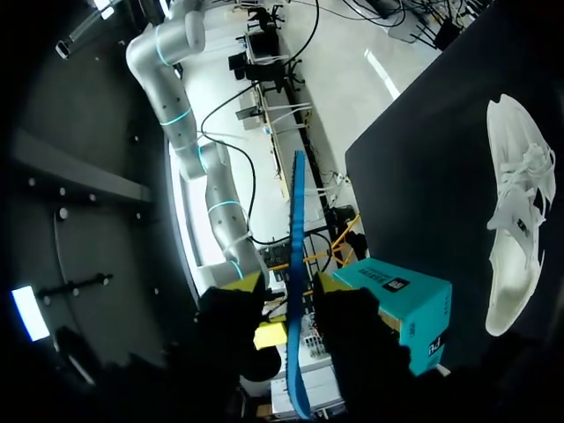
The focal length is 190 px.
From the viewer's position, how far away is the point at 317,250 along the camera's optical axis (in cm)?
309.2

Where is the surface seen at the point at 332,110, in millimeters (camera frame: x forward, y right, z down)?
(2080, 588, -1227)

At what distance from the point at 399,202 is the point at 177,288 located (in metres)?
3.557

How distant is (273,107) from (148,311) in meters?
4.096

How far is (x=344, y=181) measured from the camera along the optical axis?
7.952 ft

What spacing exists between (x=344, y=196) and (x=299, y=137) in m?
1.541

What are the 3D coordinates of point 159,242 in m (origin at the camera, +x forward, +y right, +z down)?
(2.738, -2.275, 0.640)

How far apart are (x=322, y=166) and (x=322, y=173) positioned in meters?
0.138

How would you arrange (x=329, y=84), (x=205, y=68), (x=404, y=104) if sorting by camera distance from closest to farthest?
(x=404, y=104)
(x=329, y=84)
(x=205, y=68)

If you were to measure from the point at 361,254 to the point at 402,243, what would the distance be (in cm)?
202.4

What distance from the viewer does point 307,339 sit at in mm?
2817

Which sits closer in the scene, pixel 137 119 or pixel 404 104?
pixel 404 104

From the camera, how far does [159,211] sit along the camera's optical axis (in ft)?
9.134

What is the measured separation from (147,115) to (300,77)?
10.657ft

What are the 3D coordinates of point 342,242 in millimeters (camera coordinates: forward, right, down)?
(2581, 814, 515)

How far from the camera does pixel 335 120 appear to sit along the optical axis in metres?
2.117

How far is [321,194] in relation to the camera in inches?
129.12

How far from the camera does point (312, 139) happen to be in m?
3.176

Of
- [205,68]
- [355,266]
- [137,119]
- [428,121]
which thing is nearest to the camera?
[428,121]

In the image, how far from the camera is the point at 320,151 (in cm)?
297.2

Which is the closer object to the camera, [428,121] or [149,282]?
[428,121]

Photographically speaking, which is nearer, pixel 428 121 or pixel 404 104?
pixel 428 121

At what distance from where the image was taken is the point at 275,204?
3134mm
